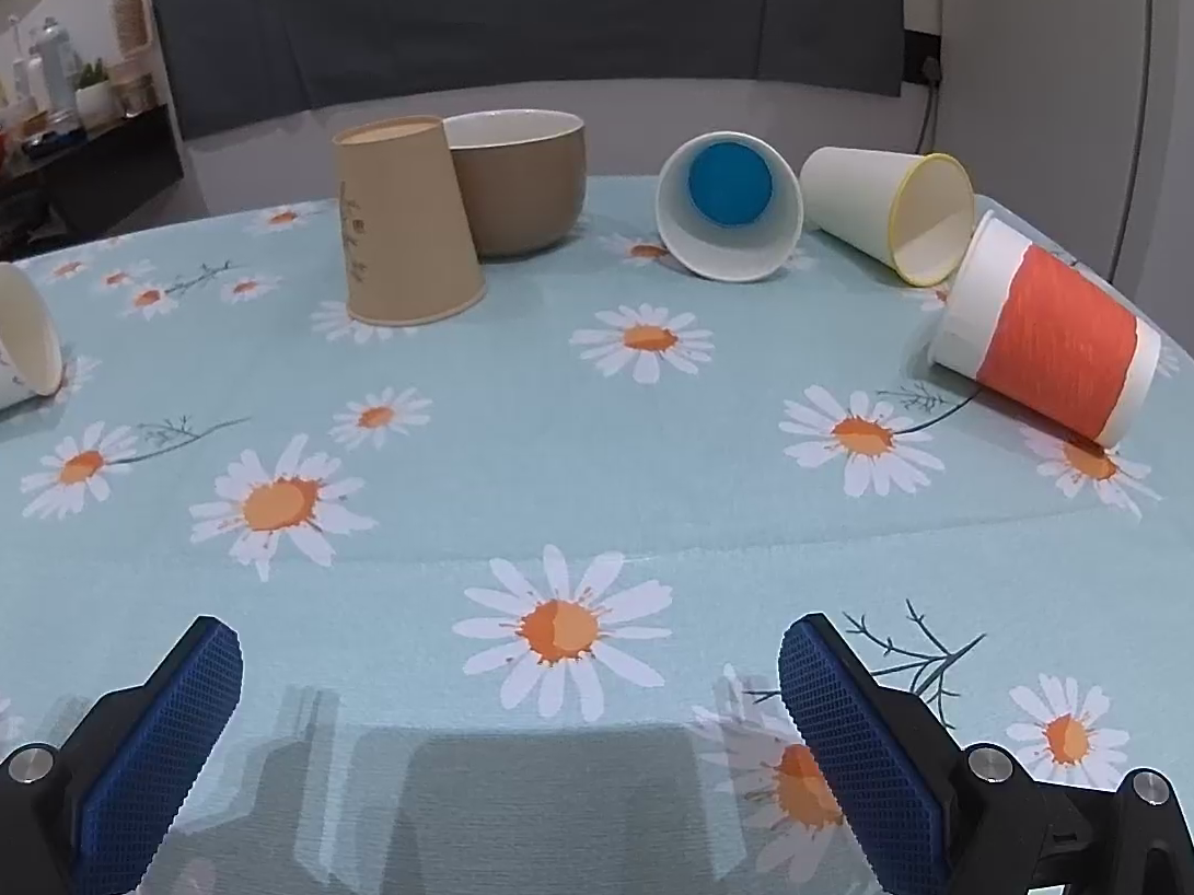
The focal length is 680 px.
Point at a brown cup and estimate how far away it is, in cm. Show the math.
Location: (403, 222)
Edges: (342, 227), (465, 216)
Apparent size = √((465 − 342)² + (227 − 216)²) = 123 px
Physical size ≈ 5.6 cm
Depth = focal length × physical size / apparent size = 680 × 5.6 / 123 = 31.0 cm
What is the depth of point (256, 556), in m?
0.195
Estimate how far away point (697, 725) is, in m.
0.140
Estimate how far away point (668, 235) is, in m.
0.324
